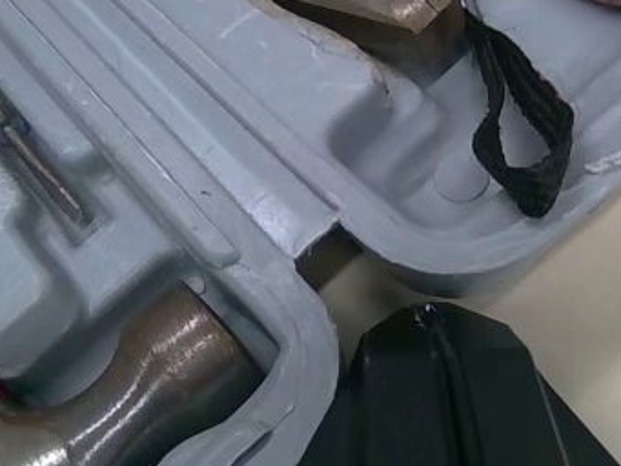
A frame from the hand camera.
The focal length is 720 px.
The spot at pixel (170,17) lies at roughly 0.11 m from the camera.
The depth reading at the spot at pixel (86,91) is 0.11 m.
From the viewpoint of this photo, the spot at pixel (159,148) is 0.10 m away.
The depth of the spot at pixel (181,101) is 0.10 m.
